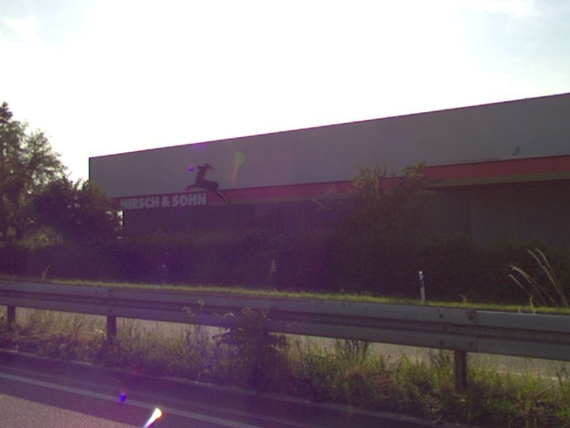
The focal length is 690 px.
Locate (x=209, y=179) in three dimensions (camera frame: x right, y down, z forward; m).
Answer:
(-5.34, -2.32, 48.24)

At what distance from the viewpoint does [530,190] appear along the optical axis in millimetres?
37481

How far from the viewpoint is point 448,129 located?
1560 inches

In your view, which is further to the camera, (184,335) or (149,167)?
(149,167)

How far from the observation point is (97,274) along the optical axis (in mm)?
40499

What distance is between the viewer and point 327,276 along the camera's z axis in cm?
3191

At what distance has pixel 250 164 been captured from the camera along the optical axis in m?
46.5

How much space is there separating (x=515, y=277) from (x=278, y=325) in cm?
2348

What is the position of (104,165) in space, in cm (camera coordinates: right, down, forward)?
(-1439, -376, 5399)

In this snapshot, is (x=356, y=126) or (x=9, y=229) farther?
(x=9, y=229)

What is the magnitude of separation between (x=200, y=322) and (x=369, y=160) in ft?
117

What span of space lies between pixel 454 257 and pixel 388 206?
4.99 m

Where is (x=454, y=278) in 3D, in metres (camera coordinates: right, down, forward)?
(6.59, 2.51, 29.14)

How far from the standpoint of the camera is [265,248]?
3422 centimetres

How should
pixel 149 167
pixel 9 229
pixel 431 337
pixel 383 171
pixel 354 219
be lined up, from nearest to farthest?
pixel 431 337 < pixel 354 219 < pixel 383 171 < pixel 9 229 < pixel 149 167

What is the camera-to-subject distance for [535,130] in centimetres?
3734

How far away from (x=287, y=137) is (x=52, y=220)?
15.8 meters

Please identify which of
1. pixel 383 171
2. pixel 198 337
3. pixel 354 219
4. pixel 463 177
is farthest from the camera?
pixel 383 171

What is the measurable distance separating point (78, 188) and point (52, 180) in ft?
9.19

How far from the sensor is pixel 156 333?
11132mm

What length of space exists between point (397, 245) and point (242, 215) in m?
18.2

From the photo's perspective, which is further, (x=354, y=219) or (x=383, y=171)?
(x=383, y=171)

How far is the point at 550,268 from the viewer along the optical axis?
26770 millimetres
